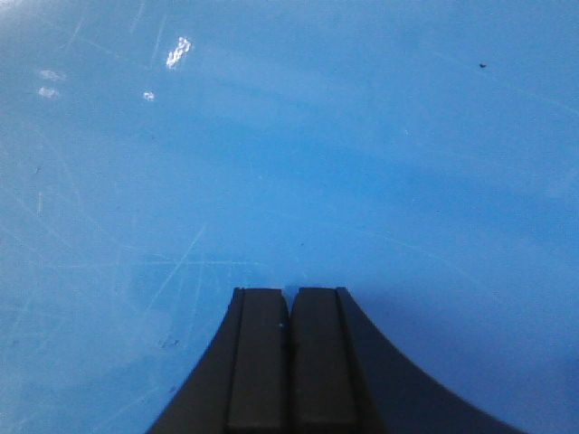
**Question:** Give me the range from the camera to the point at <177, 43>. Answer in millimetres.
**Answer:** 129 mm

**Question:** Give me the range from the camera to the point at <159, 189>. Answer in millimetres.
**Answer:** 132 mm

**Question:** Give me the range from the camera to the point at <99, 372>. Answer in millimetres.
**Answer:** 133 mm

**Question:** Give me the range from the camera to the point at <112, 403>. Answer in millimetres.
**Answer:** 134 mm

**Question:** Give me the range from the camera to the point at <322, 372>. Answer in millimetres.
**Answer:** 80 mm

**Question:** Give me the range from the camera to the point at <445, 24>. Answer in millimetres.
**Answer:** 130 mm

